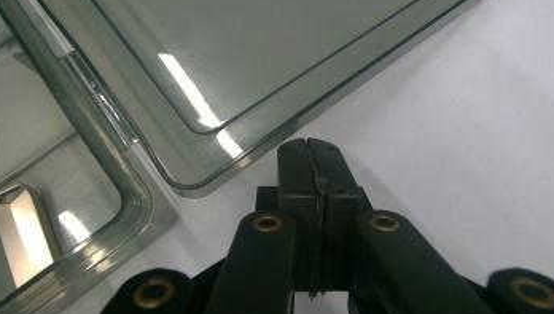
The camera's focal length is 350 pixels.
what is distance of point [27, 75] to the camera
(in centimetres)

12.2 centimetres.

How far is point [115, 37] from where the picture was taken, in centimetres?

12.5 centimetres.

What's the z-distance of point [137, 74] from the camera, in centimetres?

12.1 centimetres.

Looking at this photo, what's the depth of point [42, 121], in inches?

4.6 inches.

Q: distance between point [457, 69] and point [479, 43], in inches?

0.5 inches.

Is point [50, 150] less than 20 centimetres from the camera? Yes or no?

Yes.

